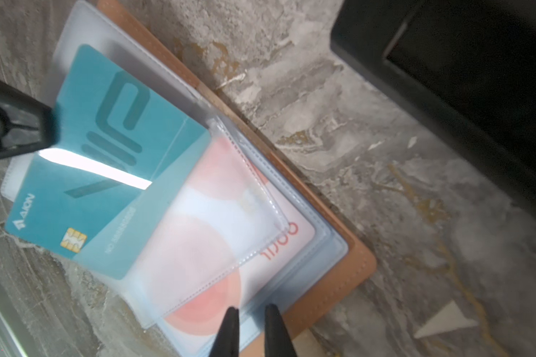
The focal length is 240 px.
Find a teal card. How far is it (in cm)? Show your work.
Pixel: (101, 184)
Edge pixels: (70, 258), (147, 87)
Size in the image = √((147 − 70)² + (258 − 87)²) = 188 px
True size ≈ 8.1 cm
Depth = focal length × true size ÷ size in the image = 240 × 8.1 ÷ 188 = 10.3 cm
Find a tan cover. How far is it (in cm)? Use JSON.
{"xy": [356, 267], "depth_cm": 9.2}
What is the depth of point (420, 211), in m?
0.087
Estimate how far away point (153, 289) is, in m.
0.118
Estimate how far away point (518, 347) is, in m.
0.080
